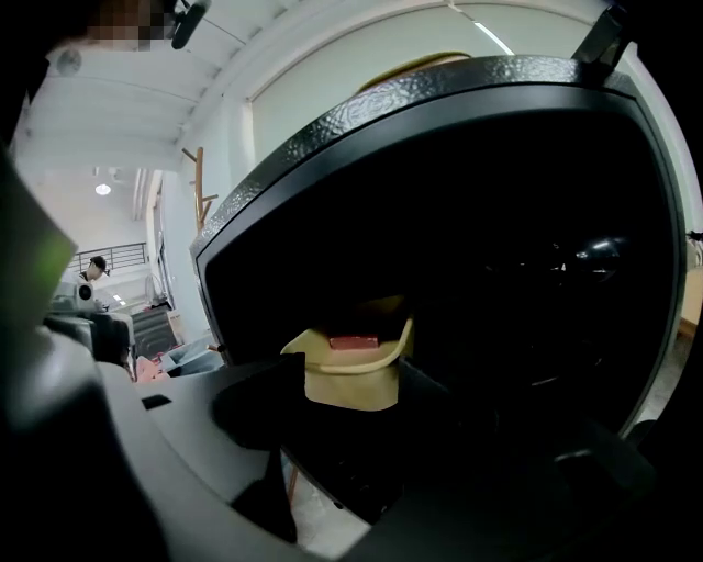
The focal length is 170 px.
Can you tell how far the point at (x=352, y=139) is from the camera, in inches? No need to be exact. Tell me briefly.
In camera coordinates, the point at (x=352, y=139) has a depth of 2 inches.
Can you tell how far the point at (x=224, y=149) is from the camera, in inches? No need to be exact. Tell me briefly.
In camera coordinates, the point at (x=224, y=149) has a depth of 30 inches.
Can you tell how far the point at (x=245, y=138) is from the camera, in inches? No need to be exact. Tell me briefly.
In camera coordinates, the point at (x=245, y=138) has a depth of 34 inches.
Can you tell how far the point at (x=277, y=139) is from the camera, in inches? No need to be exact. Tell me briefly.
In camera coordinates, the point at (x=277, y=139) has a depth of 33 inches.
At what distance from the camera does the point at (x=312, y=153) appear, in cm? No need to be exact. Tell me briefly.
Relative to the camera, the point at (x=312, y=153) sits at a depth of 6 centimeters.
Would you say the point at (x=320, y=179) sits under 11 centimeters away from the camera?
yes
